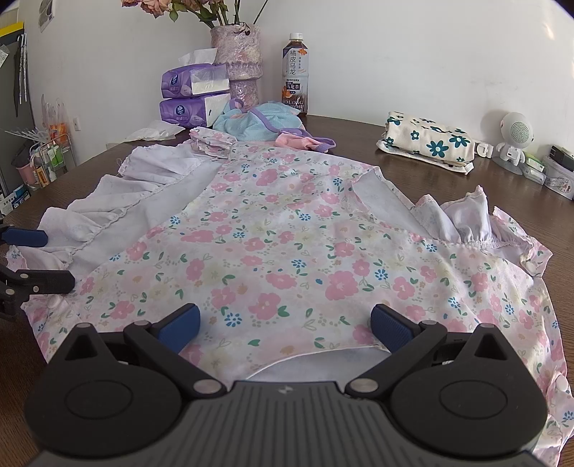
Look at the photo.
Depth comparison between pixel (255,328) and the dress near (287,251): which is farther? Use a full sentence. Of pixel (255,328) and the dress near (287,251), the camera is farther from the dress near (287,251).
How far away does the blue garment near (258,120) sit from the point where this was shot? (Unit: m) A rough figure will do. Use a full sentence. Looking through the camera, the blue garment near (258,120) is about 0.45 m away.
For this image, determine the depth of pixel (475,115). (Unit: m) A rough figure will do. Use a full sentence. Relative to the camera, pixel (475,115) sits at a depth of 0.46 m.
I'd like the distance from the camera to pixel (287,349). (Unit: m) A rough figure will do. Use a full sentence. In camera coordinates, pixel (287,349) has a depth of 0.14 m.
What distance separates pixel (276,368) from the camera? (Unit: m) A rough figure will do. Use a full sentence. Pixel (276,368) has a depth from the camera of 0.13 m.
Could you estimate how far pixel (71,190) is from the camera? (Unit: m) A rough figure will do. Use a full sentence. From the lens, pixel (71,190) is about 0.32 m away.
